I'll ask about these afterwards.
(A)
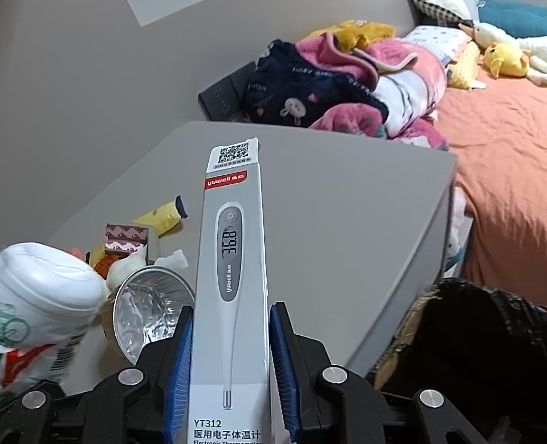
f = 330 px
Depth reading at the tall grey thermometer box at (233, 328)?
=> ~102 mm
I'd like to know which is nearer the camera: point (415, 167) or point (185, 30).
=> Point (415, 167)
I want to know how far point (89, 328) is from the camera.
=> ~283 mm
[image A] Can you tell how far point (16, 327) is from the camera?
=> ~89 mm
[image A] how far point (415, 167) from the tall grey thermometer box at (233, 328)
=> ~284 mm
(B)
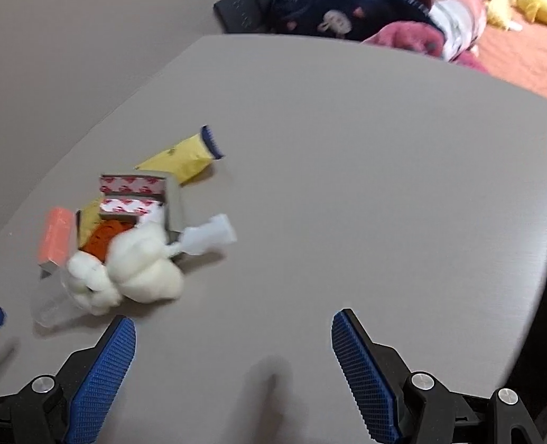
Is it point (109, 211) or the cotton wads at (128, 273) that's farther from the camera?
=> Point (109, 211)
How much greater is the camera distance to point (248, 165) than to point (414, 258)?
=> ~77 mm
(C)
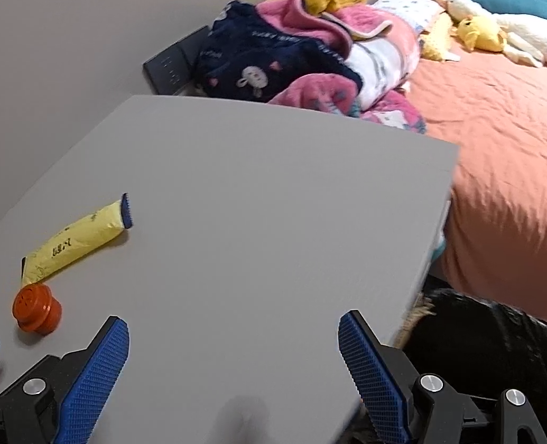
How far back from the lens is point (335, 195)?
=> ~246 mm
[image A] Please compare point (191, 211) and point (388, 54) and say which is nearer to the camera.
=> Point (191, 211)
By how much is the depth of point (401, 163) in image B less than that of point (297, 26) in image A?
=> 561 mm
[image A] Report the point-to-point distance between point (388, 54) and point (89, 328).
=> ~833 mm
